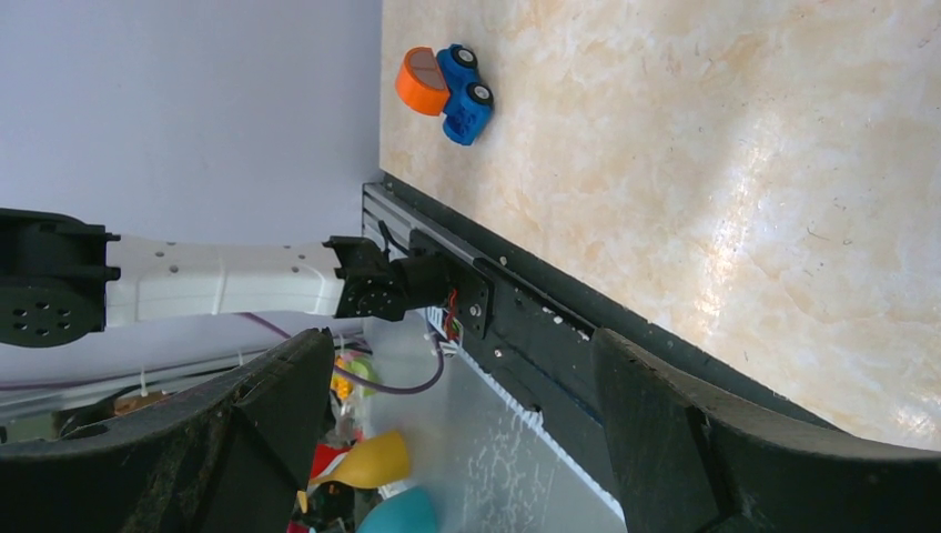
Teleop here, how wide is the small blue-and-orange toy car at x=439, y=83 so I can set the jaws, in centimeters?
roughly 10.4 cm
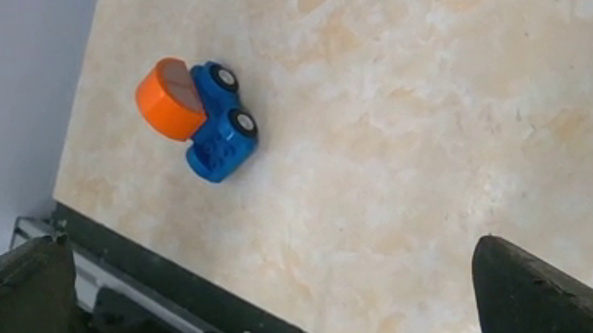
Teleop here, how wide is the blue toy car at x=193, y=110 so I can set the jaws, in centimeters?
roughly 10.2 cm
